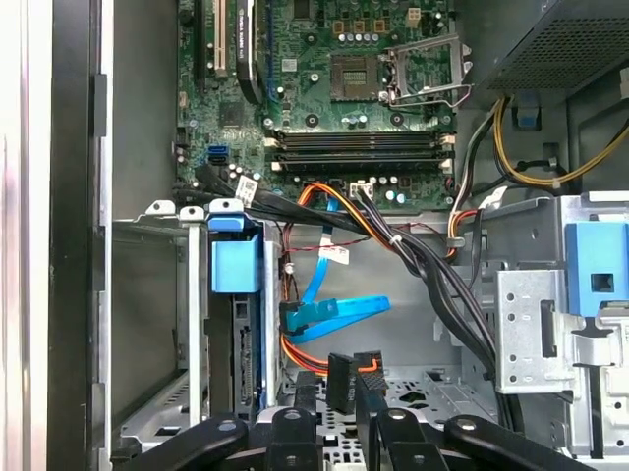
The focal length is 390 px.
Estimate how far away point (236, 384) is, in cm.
20.1
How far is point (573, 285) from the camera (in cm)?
18.8
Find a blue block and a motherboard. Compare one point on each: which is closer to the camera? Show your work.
Blue block: at (597, 245), depth ≈ 18.4 cm
Motherboard: at (335, 92), depth ≈ 34.3 cm
Compare the depths: 18.4 < 34.3
Closer to the camera: blue block
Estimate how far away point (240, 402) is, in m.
0.201
